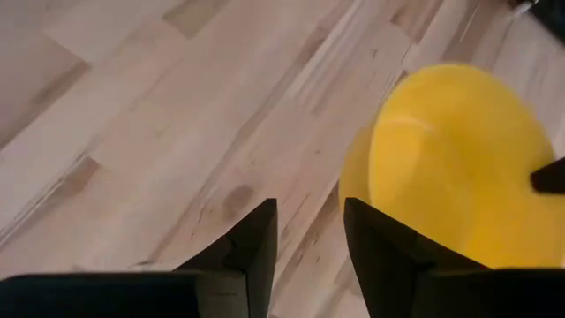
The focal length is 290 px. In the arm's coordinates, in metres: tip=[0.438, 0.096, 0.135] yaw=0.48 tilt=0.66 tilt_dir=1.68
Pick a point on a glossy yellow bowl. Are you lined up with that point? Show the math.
Glossy yellow bowl: at (452, 148)
Where the gripper would land, going straight down: (254, 223)
Error right in the image: about 0.103 m
Error up in the image: about 0.042 m
Image right, in the arm's axes = (cos(yaw), sin(yaw)) = (cos(0.48), sin(0.48)) = (0.887, 0.462)
Image up, in the arm's axes = (-sin(yaw), cos(yaw)) = (-0.462, 0.887)
Move = error right * image right + error up * image up = 0.103 * (0.887, 0.462) + 0.042 * (-0.462, 0.887) = (0.072, 0.085) m
Target = tip + move = (0.438, 0.096) + (0.072, 0.085) = (0.510, 0.181) m
Length of the move = sqrt(0.072^2 + 0.085^2) = 0.111 m
Lined up (within 0.02 m)? 0.111 >= 0.02, so no
